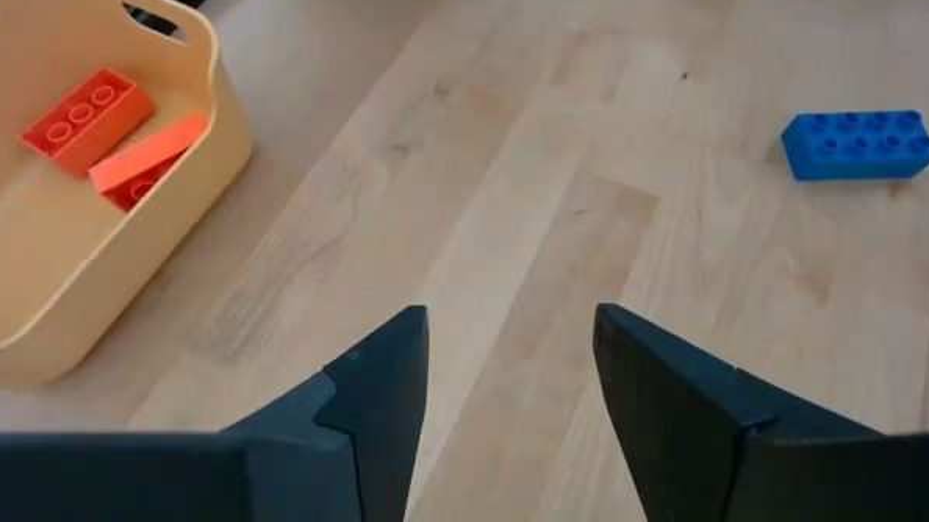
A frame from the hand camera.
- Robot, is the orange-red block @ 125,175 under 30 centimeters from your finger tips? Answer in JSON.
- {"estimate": true}
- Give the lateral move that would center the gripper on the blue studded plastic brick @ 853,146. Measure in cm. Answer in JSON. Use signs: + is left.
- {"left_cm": -19.1}
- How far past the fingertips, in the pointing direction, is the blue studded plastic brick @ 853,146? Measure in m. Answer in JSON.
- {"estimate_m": 0.168}
